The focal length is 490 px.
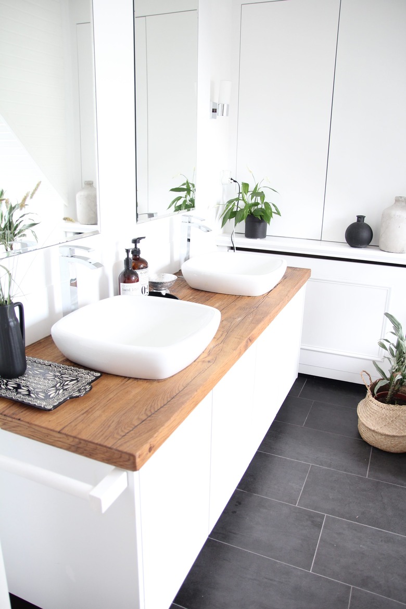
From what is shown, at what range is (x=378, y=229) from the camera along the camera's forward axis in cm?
279

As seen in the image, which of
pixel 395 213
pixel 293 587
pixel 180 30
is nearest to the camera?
pixel 293 587

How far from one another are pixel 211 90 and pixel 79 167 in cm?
130

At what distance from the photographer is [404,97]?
2576 mm

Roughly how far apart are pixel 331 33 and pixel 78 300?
2.06 metres

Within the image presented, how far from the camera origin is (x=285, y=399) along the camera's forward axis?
2.79m

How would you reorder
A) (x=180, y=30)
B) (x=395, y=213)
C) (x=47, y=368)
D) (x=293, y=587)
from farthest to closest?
(x=395, y=213) → (x=180, y=30) → (x=293, y=587) → (x=47, y=368)

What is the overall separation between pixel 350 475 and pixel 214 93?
6.57 feet

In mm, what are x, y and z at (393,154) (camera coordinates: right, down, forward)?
(1032, -809, 2672)

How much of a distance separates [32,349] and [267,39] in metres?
2.25

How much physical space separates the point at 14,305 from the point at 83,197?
0.56 metres

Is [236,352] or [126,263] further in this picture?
[126,263]

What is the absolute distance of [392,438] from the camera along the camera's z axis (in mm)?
2246

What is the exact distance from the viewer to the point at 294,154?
9.45 feet

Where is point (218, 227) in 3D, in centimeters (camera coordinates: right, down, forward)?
(10, -47, 301)

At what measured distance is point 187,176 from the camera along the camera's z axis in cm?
239

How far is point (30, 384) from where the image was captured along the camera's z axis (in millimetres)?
1226

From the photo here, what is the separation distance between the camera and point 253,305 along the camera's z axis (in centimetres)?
192

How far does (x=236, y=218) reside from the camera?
9.42 feet

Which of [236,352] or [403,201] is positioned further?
[403,201]

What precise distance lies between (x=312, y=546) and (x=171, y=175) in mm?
1602

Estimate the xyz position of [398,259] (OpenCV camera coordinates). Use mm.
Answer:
(1027, -237, 2596)
